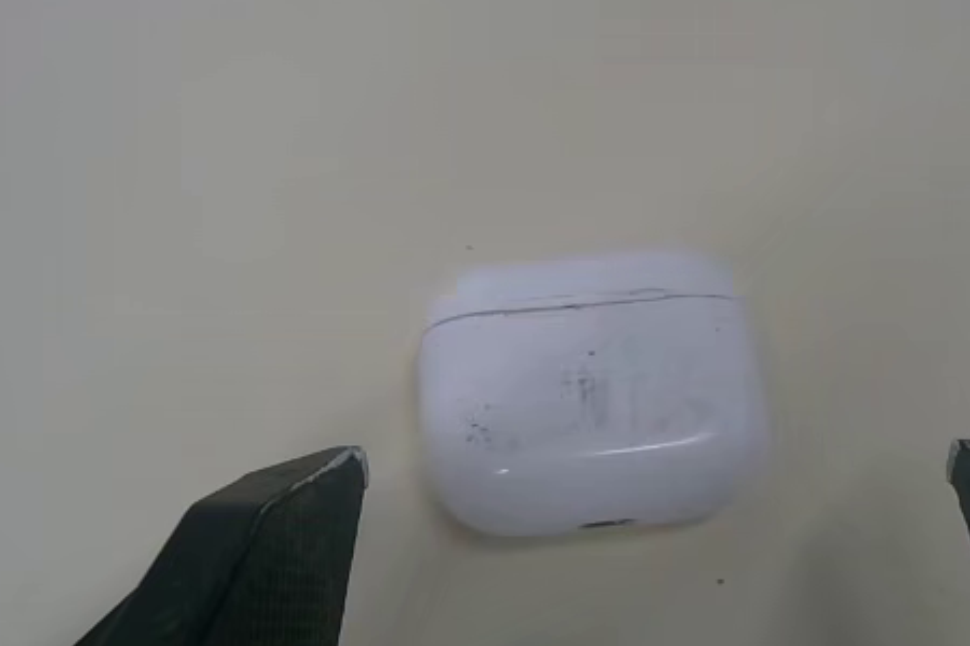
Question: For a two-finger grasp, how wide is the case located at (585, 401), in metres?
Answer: Approximately 0.044 metres.

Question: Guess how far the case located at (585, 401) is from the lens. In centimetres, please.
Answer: Approximately 10.6 centimetres.

